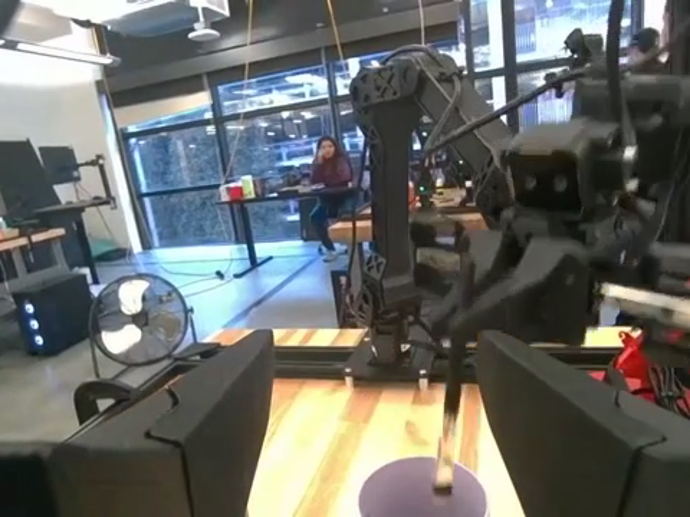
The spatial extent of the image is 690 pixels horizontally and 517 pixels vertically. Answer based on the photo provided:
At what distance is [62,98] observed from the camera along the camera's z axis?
464.2cm

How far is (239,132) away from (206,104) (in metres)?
0.47

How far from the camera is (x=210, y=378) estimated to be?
0.250 ft

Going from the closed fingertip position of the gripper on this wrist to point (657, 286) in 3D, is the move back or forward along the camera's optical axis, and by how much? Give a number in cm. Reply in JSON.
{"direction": "forward", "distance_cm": 11.6}

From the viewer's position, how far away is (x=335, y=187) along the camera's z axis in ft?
14.32

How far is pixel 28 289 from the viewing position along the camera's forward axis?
339.6 cm

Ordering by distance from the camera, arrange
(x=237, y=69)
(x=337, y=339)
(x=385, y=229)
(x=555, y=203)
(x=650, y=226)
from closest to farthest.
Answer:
(x=555, y=203)
(x=650, y=226)
(x=385, y=229)
(x=337, y=339)
(x=237, y=69)

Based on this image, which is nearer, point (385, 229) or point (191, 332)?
point (385, 229)

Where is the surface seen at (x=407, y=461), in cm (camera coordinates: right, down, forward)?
(4.1, 13.3, 30.3)

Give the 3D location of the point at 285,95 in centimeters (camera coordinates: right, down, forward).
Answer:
(-59.4, -162.1, 463.3)

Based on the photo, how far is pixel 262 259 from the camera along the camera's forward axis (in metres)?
5.03

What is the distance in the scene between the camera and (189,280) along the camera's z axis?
4.51 meters

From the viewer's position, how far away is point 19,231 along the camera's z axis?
3.50 meters

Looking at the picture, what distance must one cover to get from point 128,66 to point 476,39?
3.60 metres

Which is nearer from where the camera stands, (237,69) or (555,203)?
(555,203)

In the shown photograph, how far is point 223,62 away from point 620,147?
5069 mm

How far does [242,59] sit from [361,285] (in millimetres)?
4633

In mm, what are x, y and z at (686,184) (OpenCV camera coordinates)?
(366, -79, 498)

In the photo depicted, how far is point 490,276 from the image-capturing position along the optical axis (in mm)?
255

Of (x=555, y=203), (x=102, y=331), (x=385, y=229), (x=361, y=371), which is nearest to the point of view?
(x=555, y=203)

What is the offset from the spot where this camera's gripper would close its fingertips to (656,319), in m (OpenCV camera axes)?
(0.143, 0.010, 0.117)

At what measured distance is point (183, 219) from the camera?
518.2 centimetres

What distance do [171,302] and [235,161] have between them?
7.598 ft

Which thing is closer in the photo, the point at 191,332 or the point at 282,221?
the point at 191,332

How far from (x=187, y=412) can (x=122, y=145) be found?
5.80 m

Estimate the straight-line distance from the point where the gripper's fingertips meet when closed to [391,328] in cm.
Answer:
55.3

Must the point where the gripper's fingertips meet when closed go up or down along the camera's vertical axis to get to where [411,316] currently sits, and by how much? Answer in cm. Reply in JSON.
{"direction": "down", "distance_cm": 6.2}
